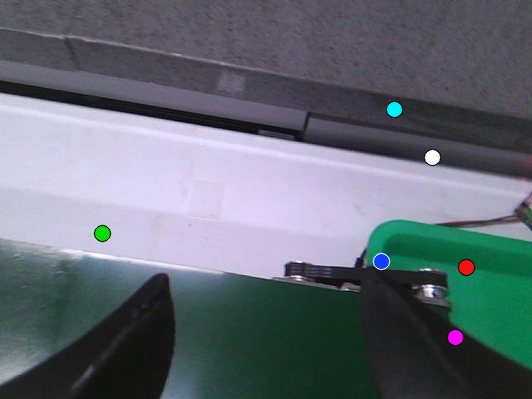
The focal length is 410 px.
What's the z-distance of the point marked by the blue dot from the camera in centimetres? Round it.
about 35cm
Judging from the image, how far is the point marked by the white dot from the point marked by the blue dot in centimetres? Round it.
about 17cm
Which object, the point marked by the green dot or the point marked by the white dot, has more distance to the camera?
the point marked by the white dot
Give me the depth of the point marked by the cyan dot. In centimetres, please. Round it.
about 38cm
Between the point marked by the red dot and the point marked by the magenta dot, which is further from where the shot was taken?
the point marked by the red dot
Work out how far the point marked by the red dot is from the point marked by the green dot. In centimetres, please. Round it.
about 33cm
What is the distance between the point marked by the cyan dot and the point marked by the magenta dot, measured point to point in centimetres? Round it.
about 33cm
